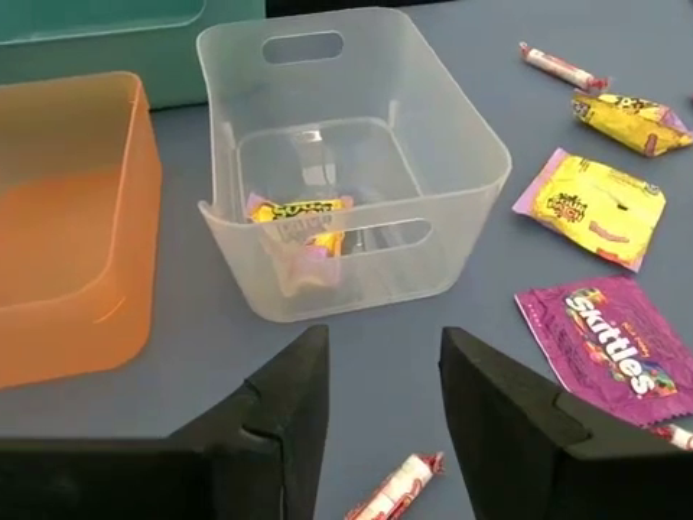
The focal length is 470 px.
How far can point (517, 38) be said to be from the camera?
0.46 metres

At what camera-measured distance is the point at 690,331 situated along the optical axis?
243 millimetres

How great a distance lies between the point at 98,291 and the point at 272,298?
0.255 feet

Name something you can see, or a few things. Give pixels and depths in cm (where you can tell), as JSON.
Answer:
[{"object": "clear bin", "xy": [357, 161]}, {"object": "pink-and-white stick", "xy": [393, 493], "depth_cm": 18.5}]

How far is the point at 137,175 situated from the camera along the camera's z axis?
10.06 inches

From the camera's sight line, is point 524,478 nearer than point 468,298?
Yes

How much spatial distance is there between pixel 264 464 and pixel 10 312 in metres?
0.18

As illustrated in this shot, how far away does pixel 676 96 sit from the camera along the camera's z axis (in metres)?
0.39

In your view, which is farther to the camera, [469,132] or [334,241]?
[469,132]

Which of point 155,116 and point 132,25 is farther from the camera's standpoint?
point 132,25

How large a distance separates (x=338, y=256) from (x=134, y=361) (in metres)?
0.12

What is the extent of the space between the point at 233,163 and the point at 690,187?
1.022ft

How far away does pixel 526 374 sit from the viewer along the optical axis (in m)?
0.08

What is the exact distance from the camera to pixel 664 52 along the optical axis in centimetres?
43.5

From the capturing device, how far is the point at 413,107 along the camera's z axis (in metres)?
0.32

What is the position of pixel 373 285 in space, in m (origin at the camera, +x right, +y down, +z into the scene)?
(0.013, 0.013, 0.238)

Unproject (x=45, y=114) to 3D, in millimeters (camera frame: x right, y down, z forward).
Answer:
(-196, -94, 302)

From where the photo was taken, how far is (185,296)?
264 millimetres
